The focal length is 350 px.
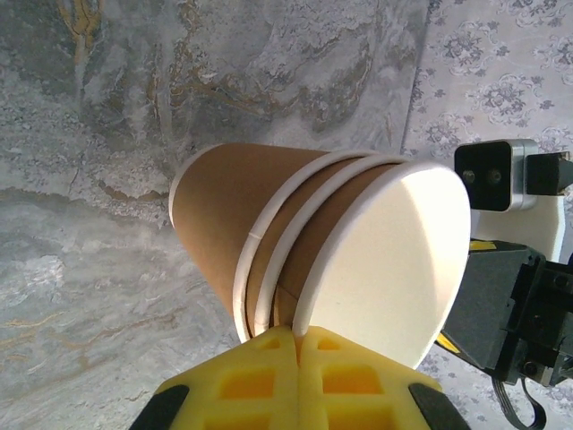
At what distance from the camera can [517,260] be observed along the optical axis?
165 millimetres

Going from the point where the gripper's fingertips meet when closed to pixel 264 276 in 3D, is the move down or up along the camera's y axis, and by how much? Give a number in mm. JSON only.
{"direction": "up", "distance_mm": 20}

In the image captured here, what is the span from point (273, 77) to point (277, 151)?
0.115 m

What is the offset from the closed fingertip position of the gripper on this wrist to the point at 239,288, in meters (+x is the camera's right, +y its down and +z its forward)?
(-0.015, -0.015, 0.003)

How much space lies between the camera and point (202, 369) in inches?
2.70

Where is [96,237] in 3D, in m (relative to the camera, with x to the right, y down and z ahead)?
(-0.088, 0.010, 0.158)

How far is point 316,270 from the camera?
7.9 cm

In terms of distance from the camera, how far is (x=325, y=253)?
0.260 feet

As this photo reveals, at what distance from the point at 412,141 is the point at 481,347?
42.9 centimetres

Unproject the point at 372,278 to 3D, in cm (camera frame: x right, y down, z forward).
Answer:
(3.0, 2.3, 13.0)

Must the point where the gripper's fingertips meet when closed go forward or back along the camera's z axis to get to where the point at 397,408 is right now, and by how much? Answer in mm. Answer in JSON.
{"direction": "back", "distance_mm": 37}

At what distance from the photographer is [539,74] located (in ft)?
1.405

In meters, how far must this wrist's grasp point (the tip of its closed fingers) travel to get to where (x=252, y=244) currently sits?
0.030

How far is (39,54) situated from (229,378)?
0.127m

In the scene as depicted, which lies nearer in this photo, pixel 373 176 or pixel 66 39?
pixel 373 176

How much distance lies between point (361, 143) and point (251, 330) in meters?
0.295

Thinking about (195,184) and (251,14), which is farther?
(251,14)

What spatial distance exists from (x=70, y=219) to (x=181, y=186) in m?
0.047

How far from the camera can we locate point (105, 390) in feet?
0.613

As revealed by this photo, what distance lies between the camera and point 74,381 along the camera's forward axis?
0.557 feet

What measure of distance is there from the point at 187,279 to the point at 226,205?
0.116 m

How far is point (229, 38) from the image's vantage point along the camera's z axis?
18.5 cm

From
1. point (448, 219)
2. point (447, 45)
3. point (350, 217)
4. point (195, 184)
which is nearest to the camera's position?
point (350, 217)

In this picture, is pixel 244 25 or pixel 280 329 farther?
pixel 244 25

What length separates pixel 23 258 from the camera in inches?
5.34

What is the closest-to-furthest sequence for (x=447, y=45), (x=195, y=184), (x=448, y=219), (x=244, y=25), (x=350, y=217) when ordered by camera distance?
1. (x=350, y=217)
2. (x=448, y=219)
3. (x=195, y=184)
4. (x=244, y=25)
5. (x=447, y=45)

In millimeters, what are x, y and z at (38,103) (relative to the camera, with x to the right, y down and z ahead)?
(-91, -40, 125)
